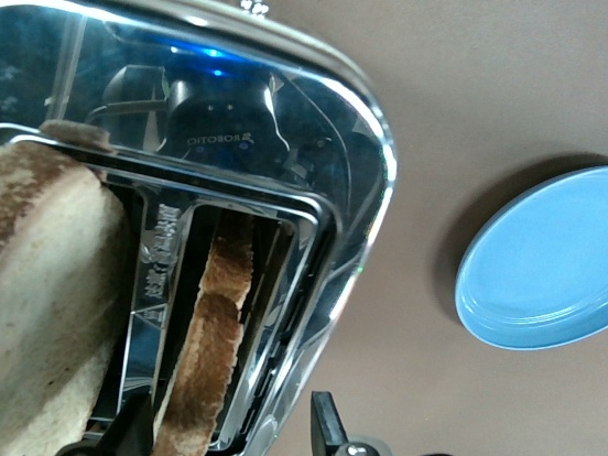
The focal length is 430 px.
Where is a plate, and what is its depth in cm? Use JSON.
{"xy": [533, 272], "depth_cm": 39.4}
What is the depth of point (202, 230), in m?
0.156
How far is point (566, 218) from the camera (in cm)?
36.1
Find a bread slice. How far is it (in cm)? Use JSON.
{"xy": [193, 404], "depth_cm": 13.8}
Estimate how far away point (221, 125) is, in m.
0.126
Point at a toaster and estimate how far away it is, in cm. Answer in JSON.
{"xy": [229, 110], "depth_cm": 12.3}
